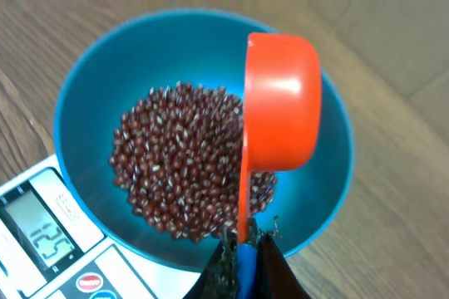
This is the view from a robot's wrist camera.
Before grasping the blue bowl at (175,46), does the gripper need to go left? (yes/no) Yes.
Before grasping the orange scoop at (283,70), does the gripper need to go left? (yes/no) No.
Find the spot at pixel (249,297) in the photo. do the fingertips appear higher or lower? Higher.
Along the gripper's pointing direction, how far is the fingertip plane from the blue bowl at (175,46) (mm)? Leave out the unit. 137
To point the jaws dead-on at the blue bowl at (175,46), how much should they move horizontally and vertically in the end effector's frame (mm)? 58 left, then 58 up
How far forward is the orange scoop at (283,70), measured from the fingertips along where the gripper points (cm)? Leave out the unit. 3.6
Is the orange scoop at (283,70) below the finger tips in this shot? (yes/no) No.
